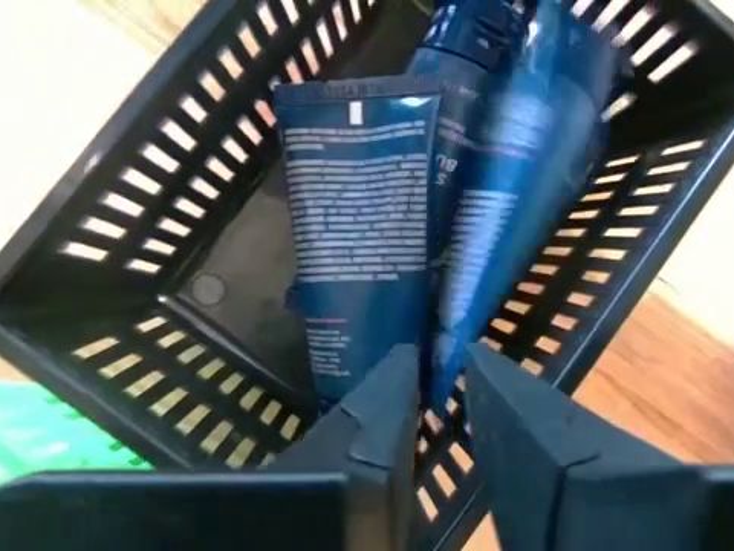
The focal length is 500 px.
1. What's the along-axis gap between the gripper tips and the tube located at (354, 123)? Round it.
About 3 centimeters along the axis.
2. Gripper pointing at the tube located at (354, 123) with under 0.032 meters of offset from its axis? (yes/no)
No.
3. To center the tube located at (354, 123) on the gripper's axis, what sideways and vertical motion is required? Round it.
It's 2 centimeters to the left and 5 centimeters up in the gripper's frame.
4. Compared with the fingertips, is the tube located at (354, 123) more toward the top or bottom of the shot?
The tube located at (354, 123) is nearer the top of the shot than the fingertips.
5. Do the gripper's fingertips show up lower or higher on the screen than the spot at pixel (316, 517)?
In the frame, the gripper's fingertips appear higher than the spot at pixel (316, 517).
